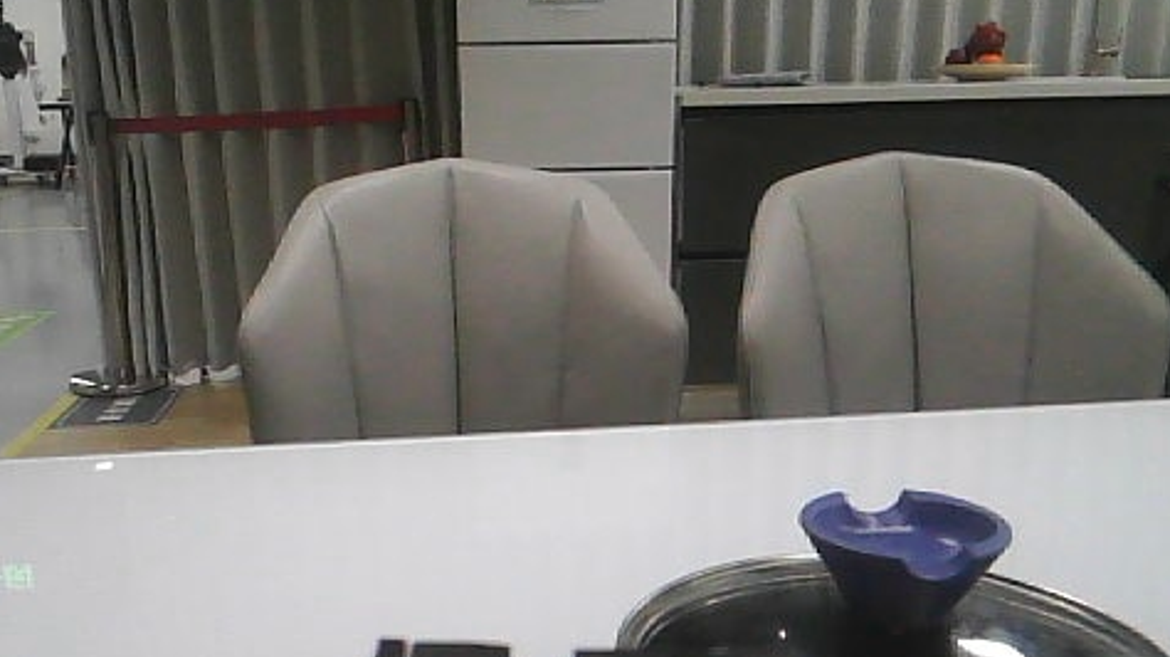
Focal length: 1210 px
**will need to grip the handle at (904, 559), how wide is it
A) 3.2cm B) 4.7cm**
B) 4.7cm

